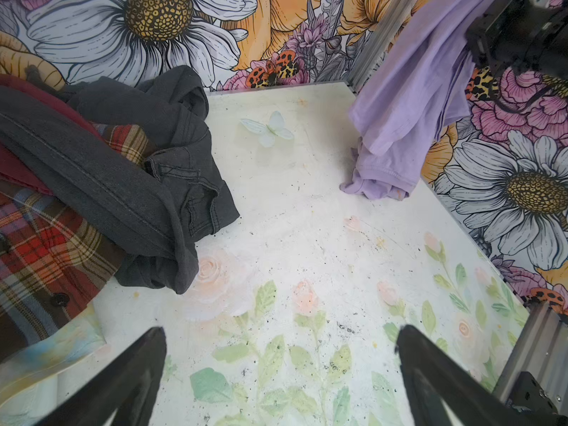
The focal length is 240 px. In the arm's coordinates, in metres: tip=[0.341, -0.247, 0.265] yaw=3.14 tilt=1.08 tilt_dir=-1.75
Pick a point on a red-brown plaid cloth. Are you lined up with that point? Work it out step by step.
Red-brown plaid cloth: at (32, 261)
Spot straight below the gripper: (217, 365)
Error right in the picture ≈ -0.175 m
Error up in the picture ≈ 0.069 m
Picture right, in the arm's axes = (cos(yaw), sin(yaw)) = (cos(3.14), sin(3.14)) = (-1.000, 0.002)
Picture up, in the arm's axes = (-sin(yaw), cos(yaw)) = (-0.002, -1.000)
Move = error right × picture right + error up × picture up = -0.175 × (-1.000, 0.002) + 0.069 × (-0.002, -1.000) = (0.175, -0.069) m
New position = tip + move = (0.341, -0.247) + (0.175, -0.069) = (0.516, -0.316) m
Length of the move = √(0.175² + (-0.069)²) = 0.188 m
Lined up (within 0.02 m)? 0.188 ≥ 0.02, so no
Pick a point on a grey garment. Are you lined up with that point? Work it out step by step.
Grey garment: at (153, 210)
Spot straight below the gripper: (217, 365)
Error right in the picture ≈ -0.089 m
Error up in the picture ≈ 0.119 m
Picture right, in the arm's axes = (cos(yaw), sin(yaw)) = (cos(3.14), sin(3.14)) = (-1.000, 0.002)
Picture up, in the arm's axes = (-sin(yaw), cos(yaw)) = (-0.002, -1.000)
Move = error right × picture right + error up × picture up = -0.089 × (-1.000, 0.002) + 0.119 × (-0.002, -1.000) = (0.089, -0.119) m
New position = tip + move = (0.341, -0.247) + (0.089, -0.119) = (0.430, -0.366) m
Length of the move = √(0.089² + (-0.119)²) = 0.149 m
Lined up (within 0.02 m)? 0.149 ≥ 0.02, so no
